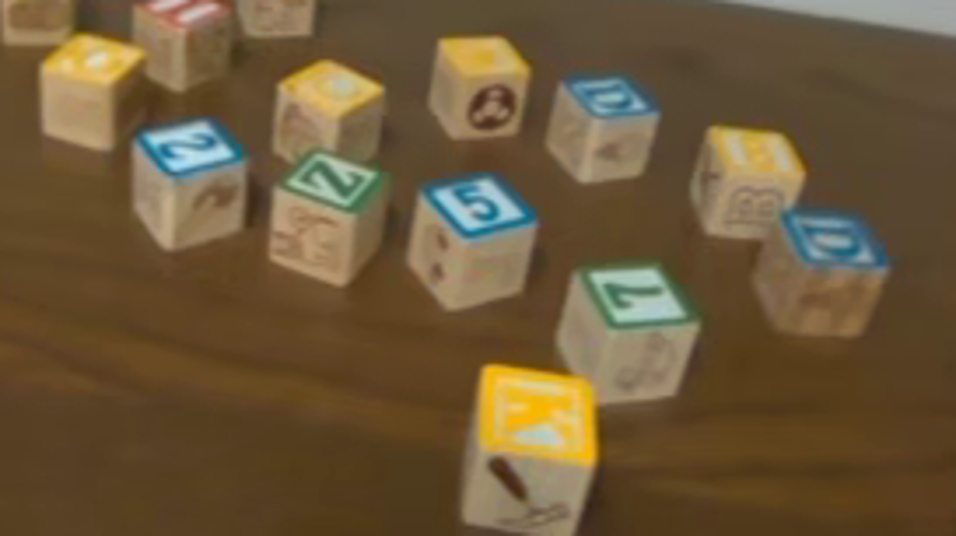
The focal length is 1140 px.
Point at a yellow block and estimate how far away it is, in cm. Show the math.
Location: (534, 404)
Endpoints: (480, 407), (591, 421)
Size in the image = √((591 - 480)² + (421 - 407)²) = 112 px
Actual size ≈ 2.9 cm
Distance = focal length · actual size / size in the image = 1140 · 2.9 / 112 = 29.5 cm
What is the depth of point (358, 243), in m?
0.37
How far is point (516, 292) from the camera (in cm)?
38.0
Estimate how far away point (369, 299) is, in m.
0.37
